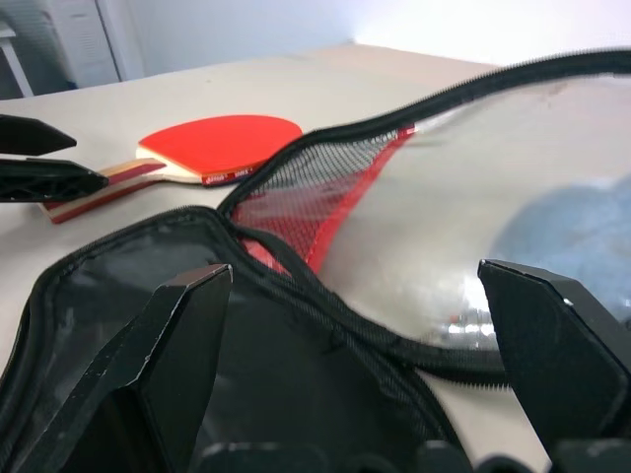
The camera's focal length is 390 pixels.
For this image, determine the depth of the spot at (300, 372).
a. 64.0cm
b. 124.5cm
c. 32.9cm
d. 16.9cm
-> d
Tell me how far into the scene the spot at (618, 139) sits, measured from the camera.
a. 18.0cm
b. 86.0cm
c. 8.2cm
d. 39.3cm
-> a
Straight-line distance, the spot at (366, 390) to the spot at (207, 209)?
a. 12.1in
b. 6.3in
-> b
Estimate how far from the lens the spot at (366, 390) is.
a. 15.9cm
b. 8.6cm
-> a
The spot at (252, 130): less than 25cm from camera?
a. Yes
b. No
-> b
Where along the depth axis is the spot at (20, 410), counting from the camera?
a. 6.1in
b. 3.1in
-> a
